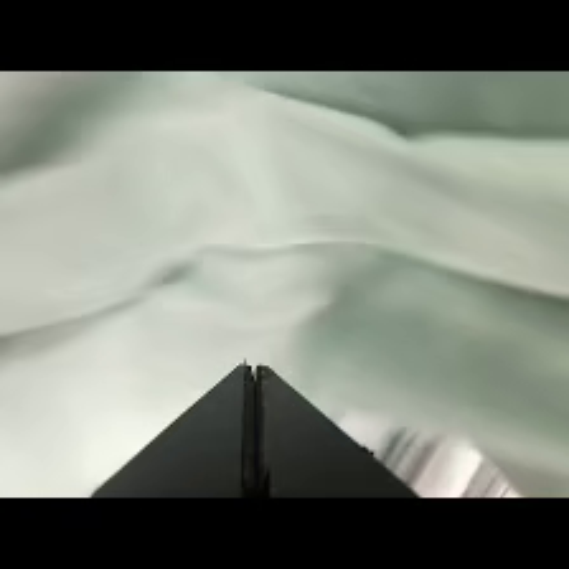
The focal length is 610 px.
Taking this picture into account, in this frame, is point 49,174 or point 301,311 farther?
point 301,311

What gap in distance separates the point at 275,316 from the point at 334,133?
81 millimetres

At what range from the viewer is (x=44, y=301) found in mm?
198

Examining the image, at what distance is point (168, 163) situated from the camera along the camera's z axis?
0.21 metres

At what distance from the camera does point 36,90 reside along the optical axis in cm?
17.6

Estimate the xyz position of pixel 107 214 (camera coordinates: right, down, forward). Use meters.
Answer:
(-0.052, -0.026, 0.201)

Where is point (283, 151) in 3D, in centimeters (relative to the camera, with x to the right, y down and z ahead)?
(0.7, -5.6, 24.0)

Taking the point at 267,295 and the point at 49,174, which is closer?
the point at 49,174

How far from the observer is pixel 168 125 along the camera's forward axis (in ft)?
0.67

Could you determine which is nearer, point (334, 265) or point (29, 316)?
point (29, 316)

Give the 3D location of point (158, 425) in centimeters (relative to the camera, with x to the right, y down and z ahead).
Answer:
(-4.3, 5.3, 24.5)

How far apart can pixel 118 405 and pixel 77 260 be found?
6.1 centimetres

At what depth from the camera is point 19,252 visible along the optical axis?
186 mm

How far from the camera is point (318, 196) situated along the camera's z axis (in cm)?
25.9

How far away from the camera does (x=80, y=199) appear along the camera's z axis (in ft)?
0.64

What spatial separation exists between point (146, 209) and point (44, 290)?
4.3 cm

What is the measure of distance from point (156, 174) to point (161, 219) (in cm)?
1.7

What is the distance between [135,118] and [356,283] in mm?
138

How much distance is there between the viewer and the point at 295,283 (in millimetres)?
268

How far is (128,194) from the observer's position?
20.3 centimetres

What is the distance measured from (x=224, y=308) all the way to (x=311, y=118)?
0.08 meters
